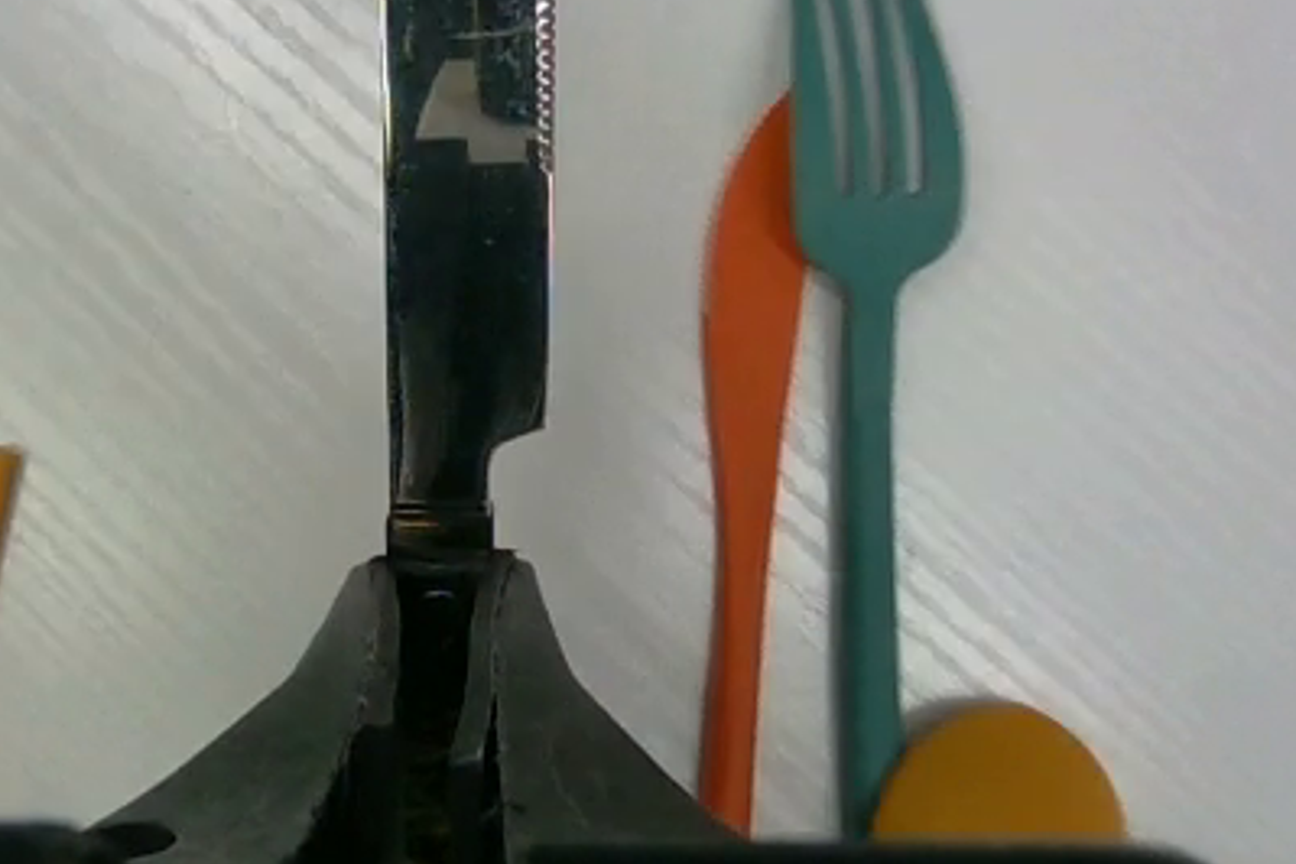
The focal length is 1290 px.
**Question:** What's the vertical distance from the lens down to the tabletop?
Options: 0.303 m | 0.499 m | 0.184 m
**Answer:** 0.184 m

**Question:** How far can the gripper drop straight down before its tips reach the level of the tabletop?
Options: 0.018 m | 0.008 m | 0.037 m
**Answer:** 0.037 m

